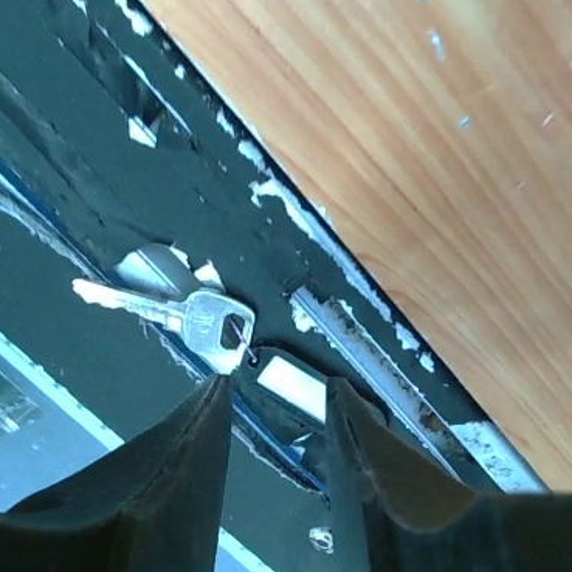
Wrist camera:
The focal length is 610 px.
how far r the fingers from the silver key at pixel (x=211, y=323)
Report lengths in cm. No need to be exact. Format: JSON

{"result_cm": 4}

